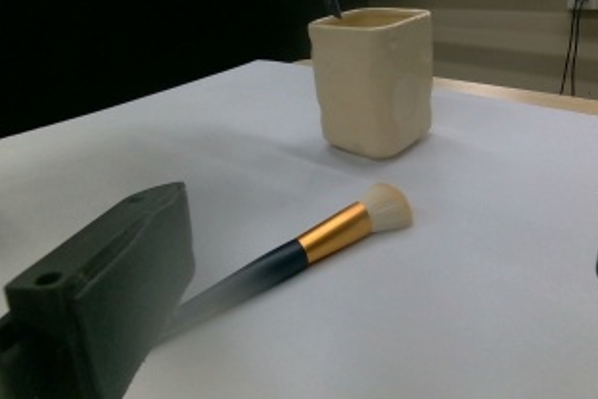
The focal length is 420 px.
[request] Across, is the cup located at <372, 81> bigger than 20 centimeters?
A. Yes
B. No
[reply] B.
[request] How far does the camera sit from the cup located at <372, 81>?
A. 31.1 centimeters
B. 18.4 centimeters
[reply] A.
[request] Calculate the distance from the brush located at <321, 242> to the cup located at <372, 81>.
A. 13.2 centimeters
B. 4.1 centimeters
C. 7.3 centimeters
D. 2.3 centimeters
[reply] A.
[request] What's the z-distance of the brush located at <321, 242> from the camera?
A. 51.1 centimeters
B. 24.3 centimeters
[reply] B.
